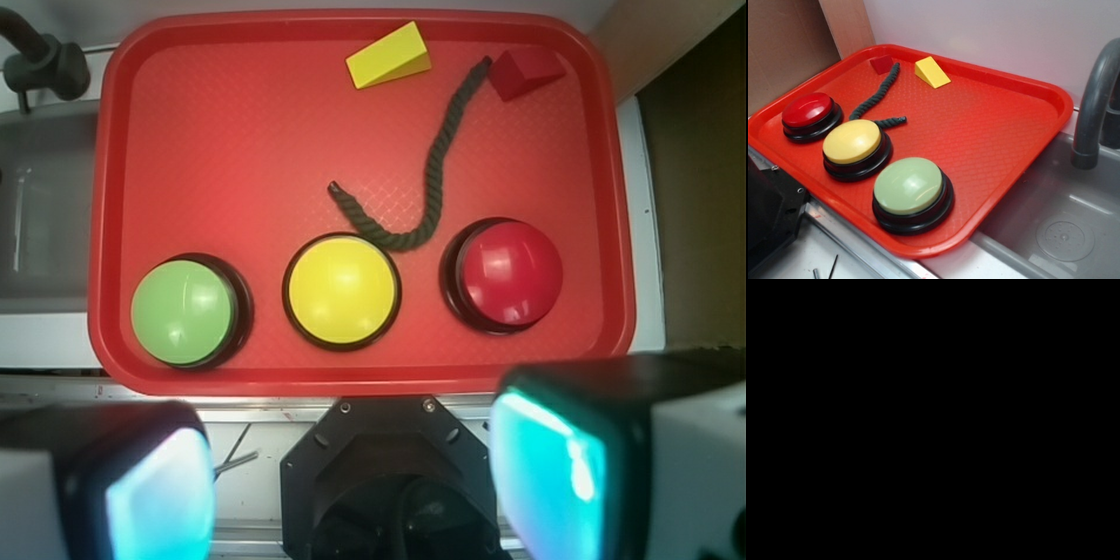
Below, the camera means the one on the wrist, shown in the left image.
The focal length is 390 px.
<question>Quick one: depth of the yellow button at (x=342, y=289)? No need to be exact.</question>
<answer>26 cm</answer>
<question>The spot at (x=25, y=244): less than 13 cm from camera? Answer yes or no.</question>
<answer>no</answer>
<question>Estimate how far from the lens the red tray at (x=351, y=128) is. No need to be exact.</question>
<answer>31 cm</answer>
<question>Tell me how far into the scene the spot at (x=139, y=72) sits, measured from the camera. No need to be exact.</question>
<answer>30 cm</answer>
<question>Find the distance between the spot at (x=688, y=139) and the camera. No need to be exact.</question>
<answer>29 cm</answer>
<question>Judge whether the small red block at (x=523, y=75) lies more than 15 cm away from the camera. Answer yes or no.</question>
<answer>yes</answer>
